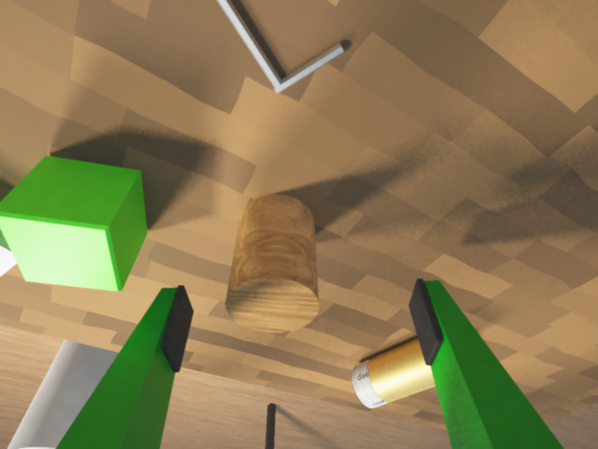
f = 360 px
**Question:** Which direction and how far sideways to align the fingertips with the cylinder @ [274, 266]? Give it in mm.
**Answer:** left: 9 mm

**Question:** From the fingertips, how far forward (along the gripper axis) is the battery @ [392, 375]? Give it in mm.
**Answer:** 7 mm

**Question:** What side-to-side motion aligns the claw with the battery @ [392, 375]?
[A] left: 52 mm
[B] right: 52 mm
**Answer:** [B] right: 52 mm

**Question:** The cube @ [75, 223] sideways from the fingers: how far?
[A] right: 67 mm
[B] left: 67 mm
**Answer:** [B] left: 67 mm

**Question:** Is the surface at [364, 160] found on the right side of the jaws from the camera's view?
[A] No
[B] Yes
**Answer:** [B] Yes

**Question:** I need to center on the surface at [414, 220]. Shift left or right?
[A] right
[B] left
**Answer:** [A] right

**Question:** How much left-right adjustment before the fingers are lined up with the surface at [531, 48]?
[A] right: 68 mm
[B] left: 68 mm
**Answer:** [A] right: 68 mm

